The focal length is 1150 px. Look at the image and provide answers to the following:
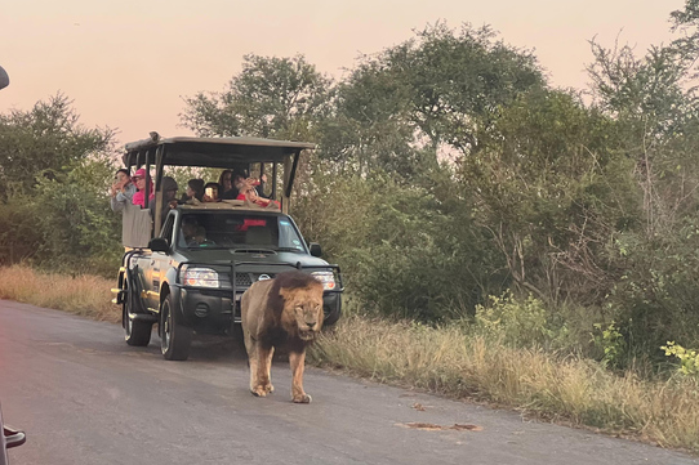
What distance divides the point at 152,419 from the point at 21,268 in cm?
2260

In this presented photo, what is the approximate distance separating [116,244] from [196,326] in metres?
16.8

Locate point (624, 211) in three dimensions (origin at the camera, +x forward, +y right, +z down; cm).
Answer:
(1350, 324, -24)

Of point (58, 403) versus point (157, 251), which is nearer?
point (58, 403)

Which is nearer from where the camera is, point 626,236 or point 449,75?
point 626,236

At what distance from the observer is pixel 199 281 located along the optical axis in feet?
41.2

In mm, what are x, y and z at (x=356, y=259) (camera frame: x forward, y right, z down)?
(17059, 105, 402)

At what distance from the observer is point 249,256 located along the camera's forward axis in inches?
522

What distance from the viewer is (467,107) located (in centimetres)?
4342

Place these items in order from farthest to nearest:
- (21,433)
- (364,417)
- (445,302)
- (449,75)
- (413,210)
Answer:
(449,75), (413,210), (445,302), (364,417), (21,433)

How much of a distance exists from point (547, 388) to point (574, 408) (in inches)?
21.7

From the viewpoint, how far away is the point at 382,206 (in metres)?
19.8

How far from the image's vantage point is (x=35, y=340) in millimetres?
14411

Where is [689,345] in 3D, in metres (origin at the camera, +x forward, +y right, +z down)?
(11.27, 3.32, 1.11)

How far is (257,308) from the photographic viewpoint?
10422 millimetres

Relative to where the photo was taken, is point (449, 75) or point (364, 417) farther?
point (449, 75)

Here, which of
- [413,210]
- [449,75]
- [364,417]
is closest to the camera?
[364,417]

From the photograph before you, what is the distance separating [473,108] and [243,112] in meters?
8.72

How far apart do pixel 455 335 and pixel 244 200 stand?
3.79 m

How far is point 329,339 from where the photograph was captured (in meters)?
13.1

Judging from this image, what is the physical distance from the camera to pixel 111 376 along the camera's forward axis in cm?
1110

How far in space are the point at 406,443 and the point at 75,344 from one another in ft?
24.8

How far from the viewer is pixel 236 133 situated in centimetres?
4219
